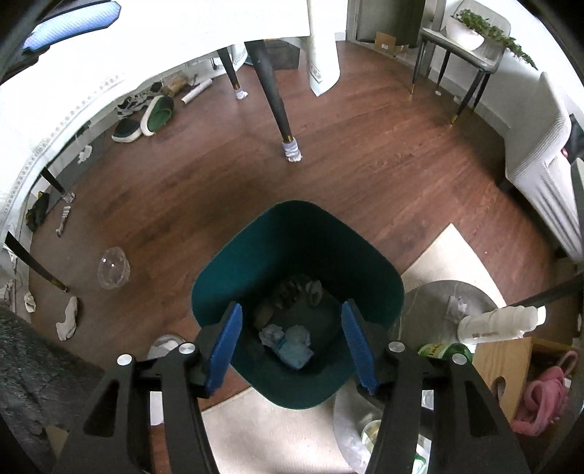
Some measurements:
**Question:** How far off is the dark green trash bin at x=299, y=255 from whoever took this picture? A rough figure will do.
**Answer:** roughly 46 centimeters

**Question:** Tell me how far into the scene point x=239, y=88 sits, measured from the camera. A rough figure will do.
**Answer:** roughly 82 centimeters

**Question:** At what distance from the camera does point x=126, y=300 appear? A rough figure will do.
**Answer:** roughly 53 centimeters

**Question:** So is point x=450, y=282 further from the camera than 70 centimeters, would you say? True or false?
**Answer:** false

